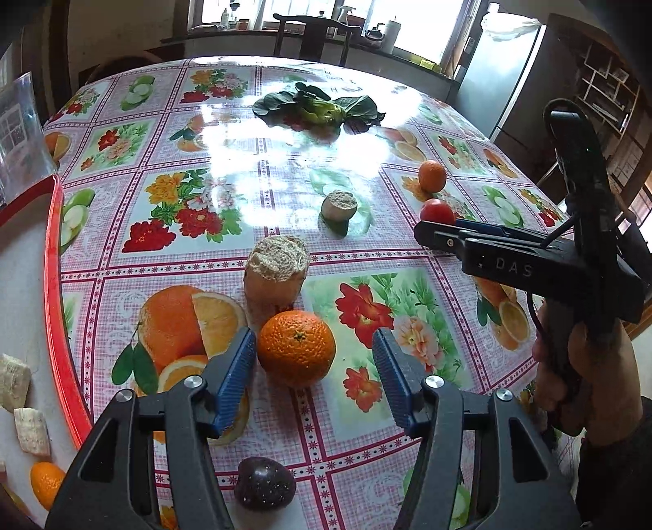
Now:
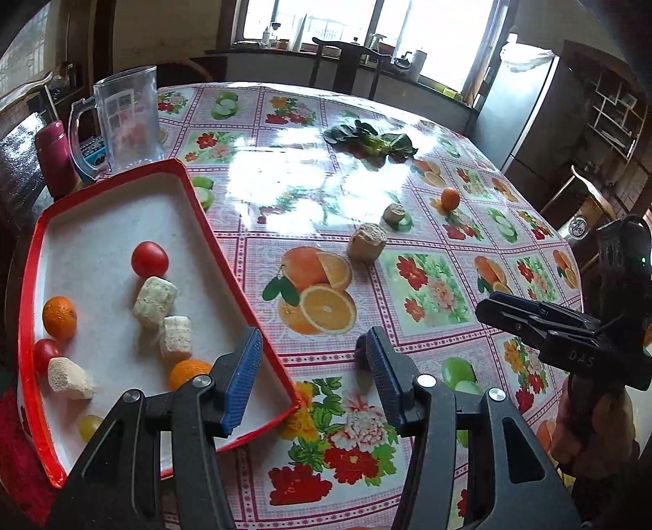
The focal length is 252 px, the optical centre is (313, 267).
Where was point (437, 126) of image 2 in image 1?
[412, 90]
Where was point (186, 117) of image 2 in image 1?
[94, 115]
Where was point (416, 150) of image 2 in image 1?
[382, 115]
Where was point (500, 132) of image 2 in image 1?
[484, 104]
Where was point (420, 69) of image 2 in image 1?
[394, 40]
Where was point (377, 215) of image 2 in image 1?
[315, 211]
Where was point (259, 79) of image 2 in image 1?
hidden
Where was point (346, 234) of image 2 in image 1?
hidden
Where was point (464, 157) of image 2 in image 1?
[447, 124]
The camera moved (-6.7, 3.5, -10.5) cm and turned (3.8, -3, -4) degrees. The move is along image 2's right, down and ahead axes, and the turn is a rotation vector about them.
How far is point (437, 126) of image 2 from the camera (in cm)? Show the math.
Same point in image 1: (412, 90)
Lens distortion: too large to triangulate
Estimated depth ~ 54.4 cm
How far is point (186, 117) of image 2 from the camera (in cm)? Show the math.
Same point in image 1: (94, 115)
Lens distortion: too large to triangulate
Estimated depth ~ 33.8 cm
